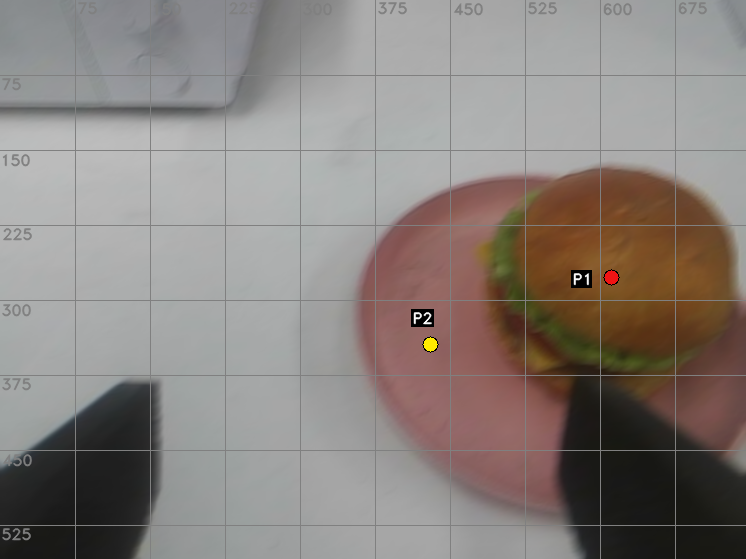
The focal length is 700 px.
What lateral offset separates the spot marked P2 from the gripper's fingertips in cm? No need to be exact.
Right by 4 centimeters.
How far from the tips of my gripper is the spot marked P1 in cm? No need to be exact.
About 22 centimeters.
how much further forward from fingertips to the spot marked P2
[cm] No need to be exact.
About 24 centimeters.
